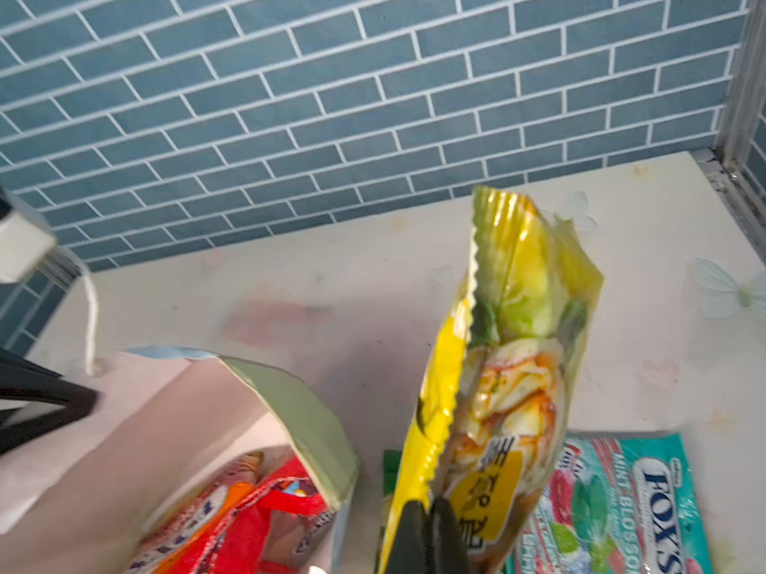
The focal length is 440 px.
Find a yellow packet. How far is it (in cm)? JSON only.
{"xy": [492, 410], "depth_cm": 8.7}
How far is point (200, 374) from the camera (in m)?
0.307
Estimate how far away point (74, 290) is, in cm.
84.5
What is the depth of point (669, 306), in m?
0.524
